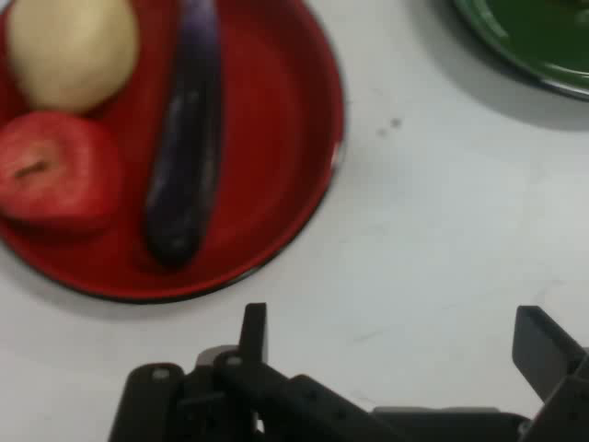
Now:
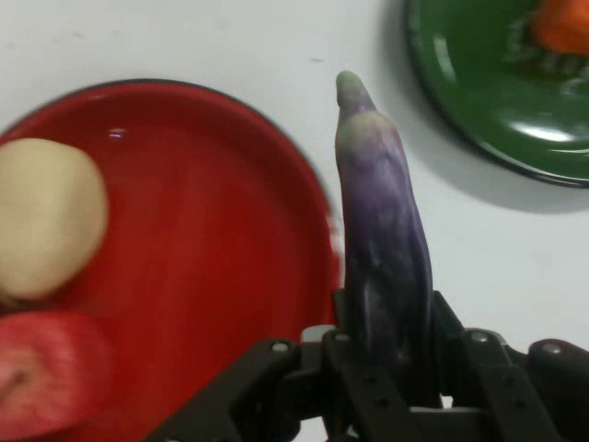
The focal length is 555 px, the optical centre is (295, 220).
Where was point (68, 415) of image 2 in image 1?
[80, 204]
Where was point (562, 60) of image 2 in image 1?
out of view
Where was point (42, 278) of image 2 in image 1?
[74, 90]
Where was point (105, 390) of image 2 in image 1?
[115, 201]
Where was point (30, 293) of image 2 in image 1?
[62, 102]
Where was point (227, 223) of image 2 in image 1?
[245, 79]
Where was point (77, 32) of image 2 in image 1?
out of view
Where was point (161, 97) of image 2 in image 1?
out of view
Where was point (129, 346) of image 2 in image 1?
[142, 173]
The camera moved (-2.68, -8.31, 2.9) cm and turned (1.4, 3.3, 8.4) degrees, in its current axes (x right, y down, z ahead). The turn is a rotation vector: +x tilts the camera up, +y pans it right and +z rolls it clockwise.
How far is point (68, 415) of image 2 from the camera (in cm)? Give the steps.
In image 1: (80, 204)
Lens distortion: small
Corrected for the turn = (80, 204) rotated by (-1.4, -3.3, -8.4) degrees = (43, 252)
Parallax in y = 252 - 415 = -163 px
Pixels from centre = 252 - 220 = 32 px
Depth = (focal length × move down - pixels from centre × move ahead) / parallax = (555 × (-8.31) - 32 × 2.9) / (-163) = (-4612.05 - 92.8) / (-163) = -4704.85 / (-163) = 28.9 cm
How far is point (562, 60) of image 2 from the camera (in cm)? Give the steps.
In image 1: out of view, so can't triangulate
Estimated depth ≈ 37.9 cm
